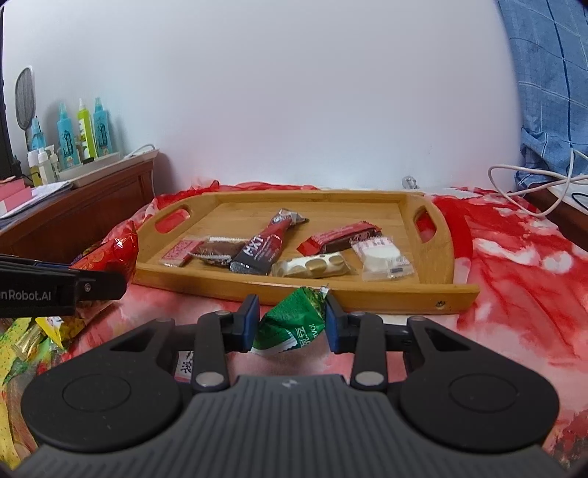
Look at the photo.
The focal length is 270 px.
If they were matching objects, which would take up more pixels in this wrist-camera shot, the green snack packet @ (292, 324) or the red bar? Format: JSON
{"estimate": "the green snack packet"}
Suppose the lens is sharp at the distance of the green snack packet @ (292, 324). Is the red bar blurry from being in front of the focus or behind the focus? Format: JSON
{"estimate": "behind the focus"}
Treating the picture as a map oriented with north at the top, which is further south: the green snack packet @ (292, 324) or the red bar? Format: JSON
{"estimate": "the green snack packet"}
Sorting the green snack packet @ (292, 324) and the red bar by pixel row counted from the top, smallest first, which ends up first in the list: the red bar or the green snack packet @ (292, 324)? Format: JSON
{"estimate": "the red bar"}
